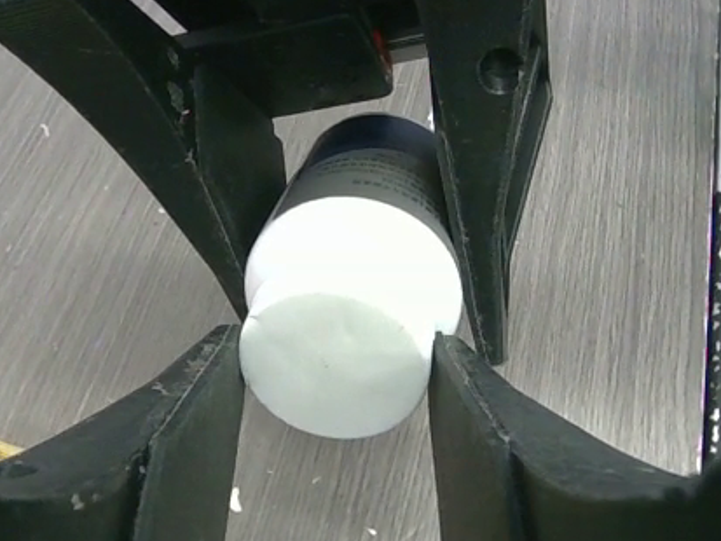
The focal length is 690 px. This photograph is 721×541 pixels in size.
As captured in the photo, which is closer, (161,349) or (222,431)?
(222,431)

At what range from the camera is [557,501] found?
6.3 centimetres

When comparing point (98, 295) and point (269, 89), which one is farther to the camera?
point (98, 295)

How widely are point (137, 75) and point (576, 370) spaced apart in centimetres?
24.7

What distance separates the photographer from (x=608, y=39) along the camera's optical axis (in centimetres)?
41.5

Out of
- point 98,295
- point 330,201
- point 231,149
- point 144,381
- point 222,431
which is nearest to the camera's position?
point 222,431

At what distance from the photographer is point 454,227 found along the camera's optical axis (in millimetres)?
153

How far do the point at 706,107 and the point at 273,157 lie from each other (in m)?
0.29

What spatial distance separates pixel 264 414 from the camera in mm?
321

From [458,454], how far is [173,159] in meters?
0.09

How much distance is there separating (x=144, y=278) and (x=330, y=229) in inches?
9.86

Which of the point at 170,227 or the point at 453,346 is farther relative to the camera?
the point at 170,227

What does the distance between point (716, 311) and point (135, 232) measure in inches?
11.88

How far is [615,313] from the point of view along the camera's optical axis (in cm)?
32.7

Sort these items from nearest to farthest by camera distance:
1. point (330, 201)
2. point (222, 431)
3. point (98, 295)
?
point (222, 431)
point (330, 201)
point (98, 295)

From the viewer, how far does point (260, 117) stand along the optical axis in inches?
7.47

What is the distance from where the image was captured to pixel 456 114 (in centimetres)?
13.4

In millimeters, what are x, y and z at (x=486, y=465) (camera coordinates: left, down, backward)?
(-16, 25, -90)

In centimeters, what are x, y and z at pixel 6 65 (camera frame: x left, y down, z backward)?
(24.6, -14.2, -46.4)

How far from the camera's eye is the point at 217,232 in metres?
0.16

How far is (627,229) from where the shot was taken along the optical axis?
13.74 inches

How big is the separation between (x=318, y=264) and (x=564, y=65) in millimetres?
326

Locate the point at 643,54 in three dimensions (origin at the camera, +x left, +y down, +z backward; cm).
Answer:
(-16.7, -12.7, -40.6)
